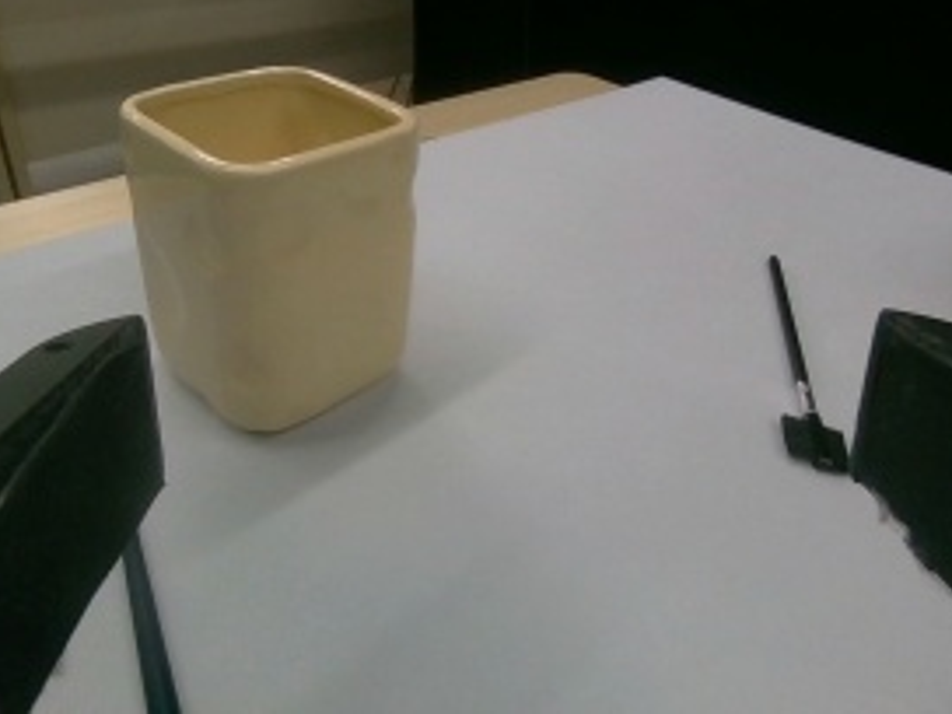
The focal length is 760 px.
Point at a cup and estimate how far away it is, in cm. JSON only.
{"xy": [274, 243], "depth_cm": 23.3}
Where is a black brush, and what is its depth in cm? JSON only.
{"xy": [792, 348], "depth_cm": 34.6}
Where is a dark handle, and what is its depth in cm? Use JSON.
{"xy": [148, 645], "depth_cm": 21.1}
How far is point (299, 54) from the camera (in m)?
1.728
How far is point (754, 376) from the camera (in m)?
0.333
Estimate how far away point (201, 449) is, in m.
0.276
